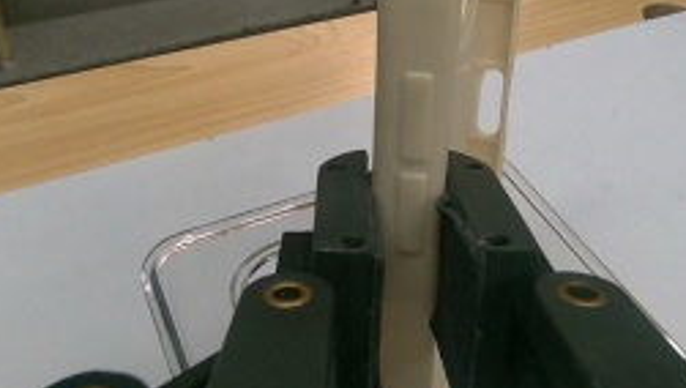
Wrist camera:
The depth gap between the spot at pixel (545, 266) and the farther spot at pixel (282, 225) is 157mm.
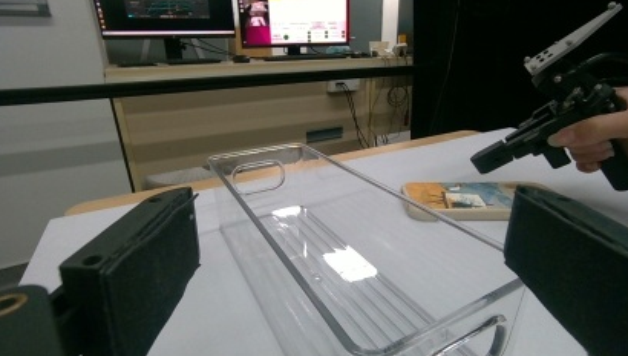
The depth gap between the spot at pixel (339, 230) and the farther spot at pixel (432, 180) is 128mm.
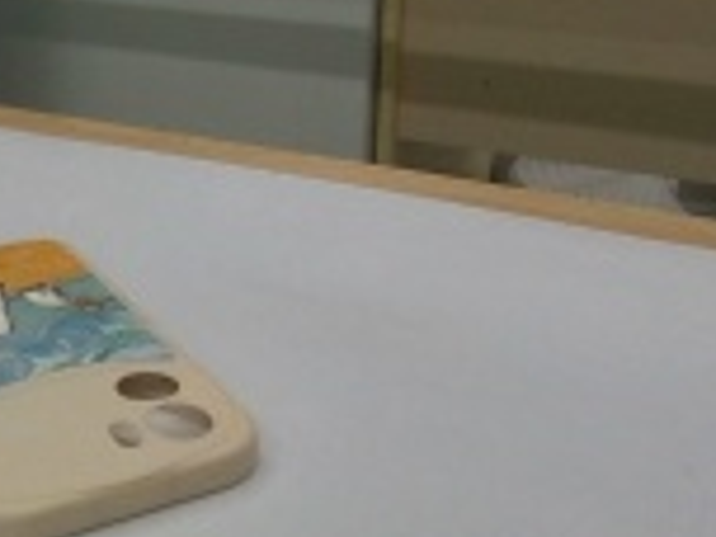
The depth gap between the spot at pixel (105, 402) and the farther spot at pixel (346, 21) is 1272mm.
